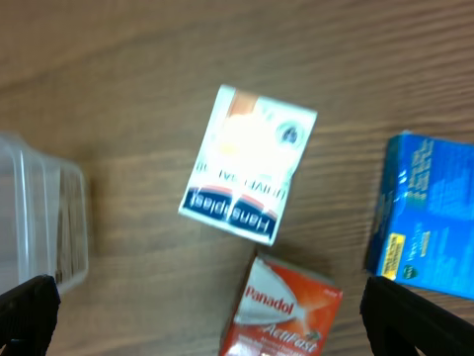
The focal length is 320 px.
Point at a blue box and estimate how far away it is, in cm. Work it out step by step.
Location: (448, 178)
Endpoints: (428, 288), (455, 142)
Size in the image = √((455 − 428)² + (288 − 142)²) = 148 px
Actual size ≈ 11.0 cm
Distance = focal length × actual size ÷ size in the image = 320 × 11.0 ÷ 148 = 23.8 cm
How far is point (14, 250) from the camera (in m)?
0.31
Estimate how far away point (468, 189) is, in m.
0.23
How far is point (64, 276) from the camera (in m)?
0.24
